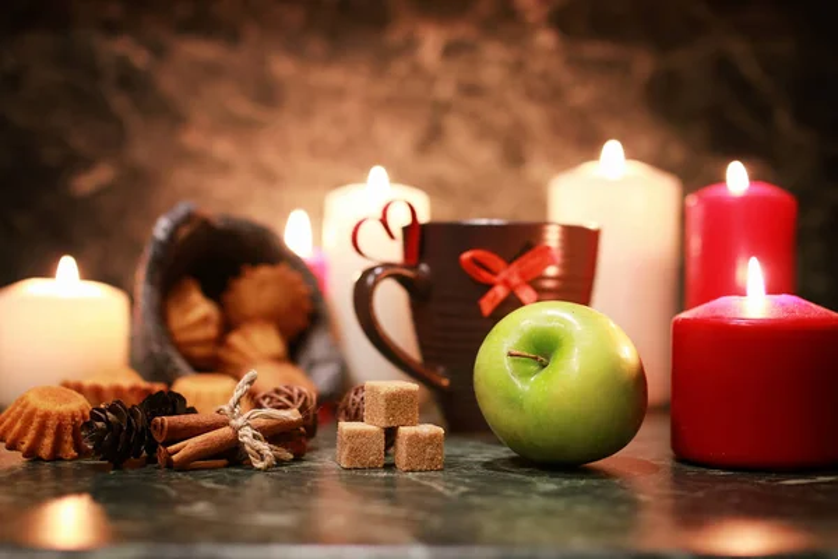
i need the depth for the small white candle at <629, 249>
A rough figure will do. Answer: The camera is 750 mm from the small white candle at <629, 249>.
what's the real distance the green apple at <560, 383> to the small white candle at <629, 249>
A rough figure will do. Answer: roughly 211 mm
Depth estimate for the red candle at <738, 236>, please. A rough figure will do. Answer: 713 mm.
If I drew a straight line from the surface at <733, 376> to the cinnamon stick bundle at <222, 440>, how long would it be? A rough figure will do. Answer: Best guess: 212 mm.
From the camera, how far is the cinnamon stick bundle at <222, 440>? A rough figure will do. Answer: About 561 mm from the camera.
